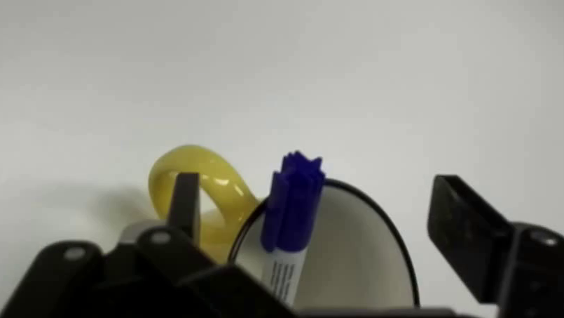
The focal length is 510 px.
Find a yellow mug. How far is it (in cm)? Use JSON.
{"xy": [188, 158], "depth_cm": 20.5}
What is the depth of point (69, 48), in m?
0.25
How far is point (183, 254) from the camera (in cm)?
11.3
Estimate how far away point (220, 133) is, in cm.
28.6
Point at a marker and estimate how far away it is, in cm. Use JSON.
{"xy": [297, 182], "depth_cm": 17.5}
